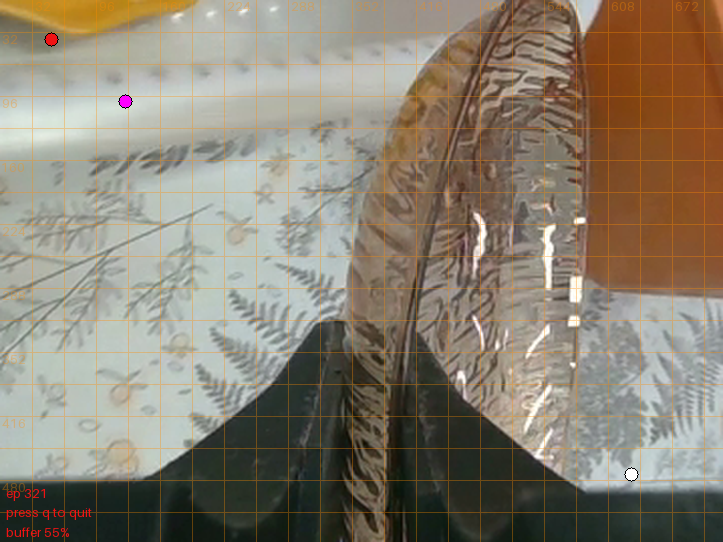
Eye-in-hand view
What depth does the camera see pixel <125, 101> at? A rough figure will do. 18 cm
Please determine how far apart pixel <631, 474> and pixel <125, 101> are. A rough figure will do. 51 cm
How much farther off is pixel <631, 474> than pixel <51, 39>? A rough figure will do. 28 cm
